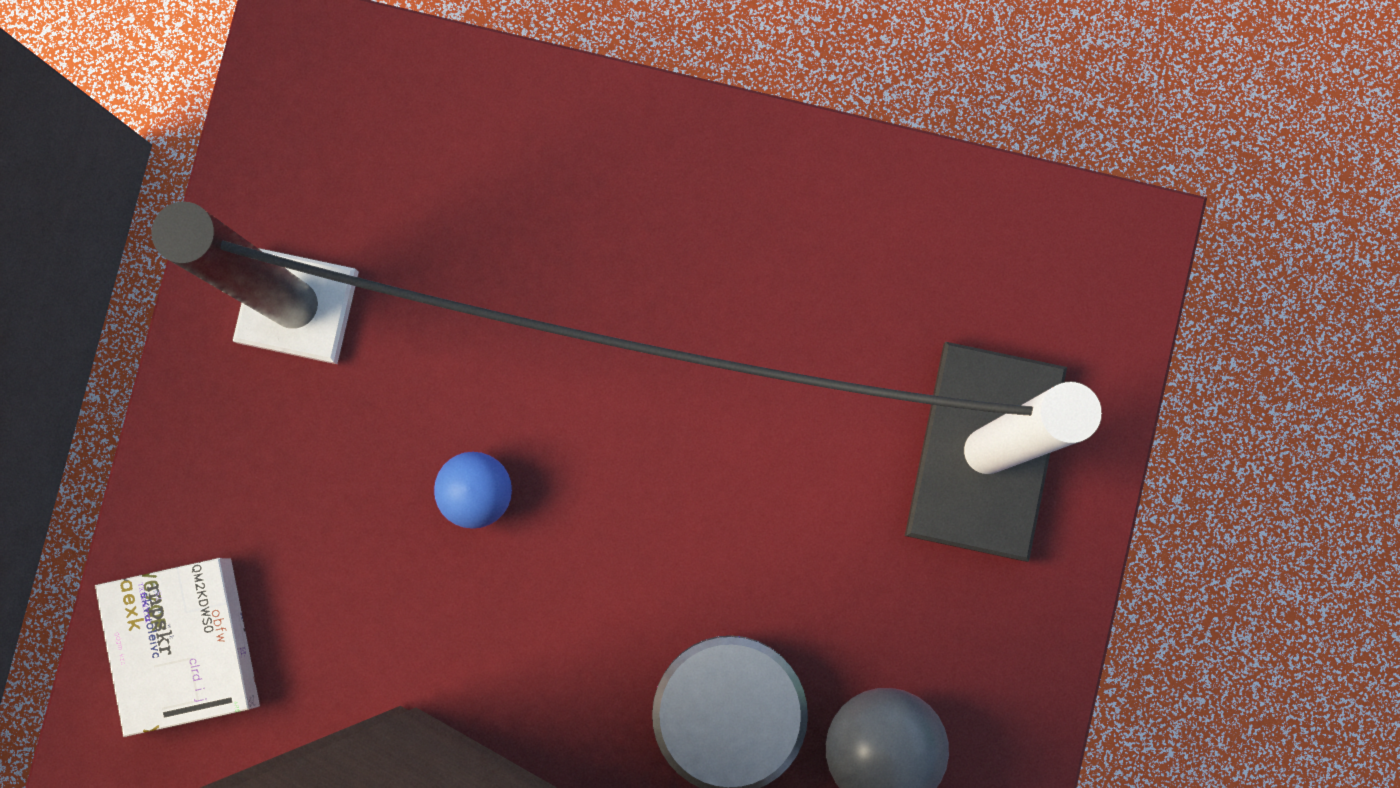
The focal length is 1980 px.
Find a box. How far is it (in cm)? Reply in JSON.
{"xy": [177, 646], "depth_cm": 108.9}
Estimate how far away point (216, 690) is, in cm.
108.7
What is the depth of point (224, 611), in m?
1.09
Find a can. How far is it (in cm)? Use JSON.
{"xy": [730, 713], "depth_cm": 107.7}
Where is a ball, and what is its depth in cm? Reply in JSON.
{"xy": [472, 490], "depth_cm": 108.2}
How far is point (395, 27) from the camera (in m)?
1.15
